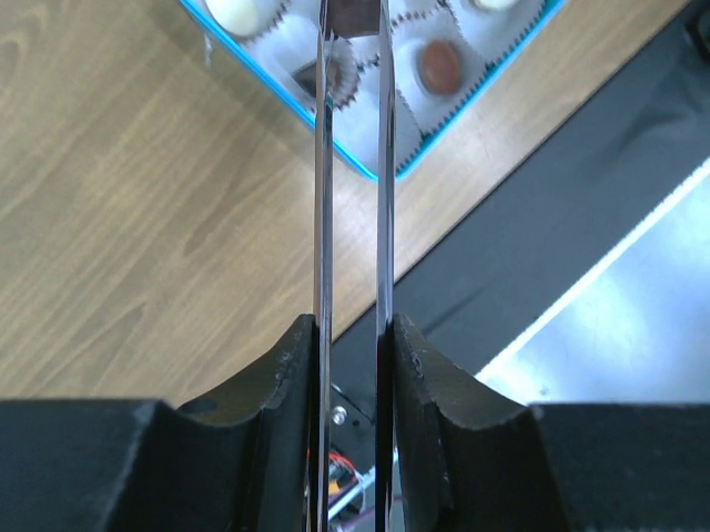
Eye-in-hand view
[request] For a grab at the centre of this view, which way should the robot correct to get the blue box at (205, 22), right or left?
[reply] left
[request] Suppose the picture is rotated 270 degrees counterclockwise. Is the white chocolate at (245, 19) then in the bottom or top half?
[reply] top
